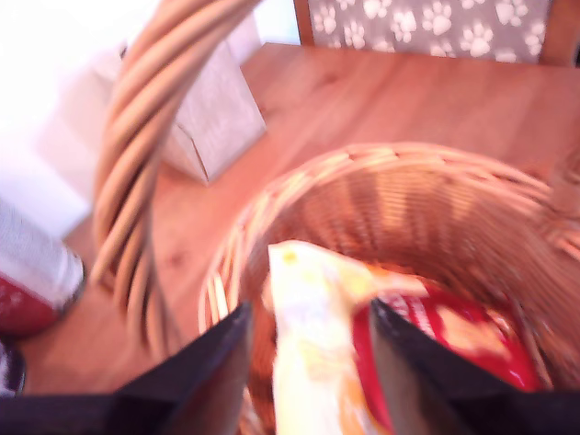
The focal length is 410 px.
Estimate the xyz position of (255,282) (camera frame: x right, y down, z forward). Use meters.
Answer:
(-0.019, 0.036, 0.226)

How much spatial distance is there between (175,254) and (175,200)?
0.252ft

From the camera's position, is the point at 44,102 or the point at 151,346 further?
the point at 44,102

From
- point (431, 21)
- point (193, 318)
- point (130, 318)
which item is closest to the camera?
point (130, 318)

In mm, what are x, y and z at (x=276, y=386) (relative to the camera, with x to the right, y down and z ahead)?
(-6, 68, 167)

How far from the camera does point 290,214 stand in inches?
9.51

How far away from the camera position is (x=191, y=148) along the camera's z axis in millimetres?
415

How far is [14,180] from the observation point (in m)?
0.417

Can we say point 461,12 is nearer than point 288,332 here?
No

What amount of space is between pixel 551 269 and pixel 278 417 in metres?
0.140

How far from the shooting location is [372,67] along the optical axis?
49.2 centimetres

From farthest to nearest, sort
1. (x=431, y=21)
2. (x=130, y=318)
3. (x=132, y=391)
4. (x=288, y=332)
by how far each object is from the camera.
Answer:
(x=431, y=21), (x=288, y=332), (x=130, y=318), (x=132, y=391)

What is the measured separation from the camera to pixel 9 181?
41.4cm

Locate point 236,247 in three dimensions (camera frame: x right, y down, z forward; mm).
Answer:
(-28, 16, 219)

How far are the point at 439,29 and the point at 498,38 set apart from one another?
0.202ft

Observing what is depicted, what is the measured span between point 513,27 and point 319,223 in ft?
1.021

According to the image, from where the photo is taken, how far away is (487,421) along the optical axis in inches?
2.49

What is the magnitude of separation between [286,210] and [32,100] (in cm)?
31.7

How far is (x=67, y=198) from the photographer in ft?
1.520

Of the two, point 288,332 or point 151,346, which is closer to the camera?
point 151,346

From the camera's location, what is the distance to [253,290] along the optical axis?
0.734 ft

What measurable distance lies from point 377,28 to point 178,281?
368 millimetres

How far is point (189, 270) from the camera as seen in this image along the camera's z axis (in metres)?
0.376
